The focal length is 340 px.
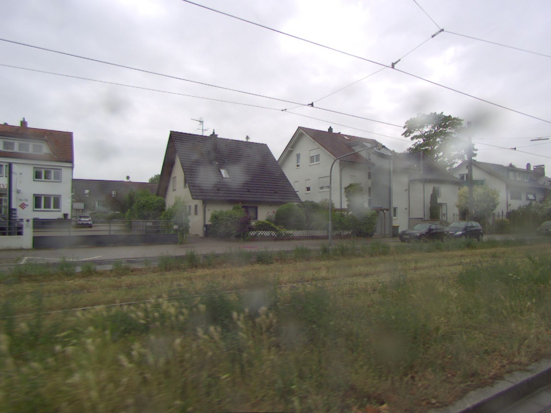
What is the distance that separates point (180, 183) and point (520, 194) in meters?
50.5

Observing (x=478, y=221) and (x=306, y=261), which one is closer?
(x=306, y=261)

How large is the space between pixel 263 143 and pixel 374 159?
37.3 ft

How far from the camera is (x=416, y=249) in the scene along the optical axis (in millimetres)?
16329

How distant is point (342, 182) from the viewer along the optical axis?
33640 mm

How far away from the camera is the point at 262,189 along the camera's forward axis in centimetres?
2920

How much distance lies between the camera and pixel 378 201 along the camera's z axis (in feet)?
113

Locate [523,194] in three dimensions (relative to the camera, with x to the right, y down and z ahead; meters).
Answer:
(37.75, -1.73, 53.39)

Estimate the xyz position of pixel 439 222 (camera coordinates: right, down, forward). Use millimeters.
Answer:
(18271, 1762, 38603)

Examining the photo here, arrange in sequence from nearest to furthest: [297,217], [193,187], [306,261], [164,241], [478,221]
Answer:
1. [306,261]
2. [164,241]
3. [193,187]
4. [297,217]
5. [478,221]

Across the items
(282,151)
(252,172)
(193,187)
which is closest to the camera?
(193,187)

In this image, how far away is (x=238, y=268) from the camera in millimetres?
9976

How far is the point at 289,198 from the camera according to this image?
2976 cm

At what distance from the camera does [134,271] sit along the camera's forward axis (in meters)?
9.44

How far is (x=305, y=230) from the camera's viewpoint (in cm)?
2500

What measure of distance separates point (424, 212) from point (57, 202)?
148ft

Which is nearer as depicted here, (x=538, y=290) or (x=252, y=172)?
(x=538, y=290)

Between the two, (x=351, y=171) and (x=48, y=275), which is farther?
(x=351, y=171)

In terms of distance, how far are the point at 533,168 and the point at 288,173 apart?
52117mm

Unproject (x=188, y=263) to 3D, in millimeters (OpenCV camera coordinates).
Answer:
(-2717, 1706, 10400)

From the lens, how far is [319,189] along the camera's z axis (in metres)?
35.5

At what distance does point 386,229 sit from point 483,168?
90.2 ft

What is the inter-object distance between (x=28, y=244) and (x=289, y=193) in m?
19.8
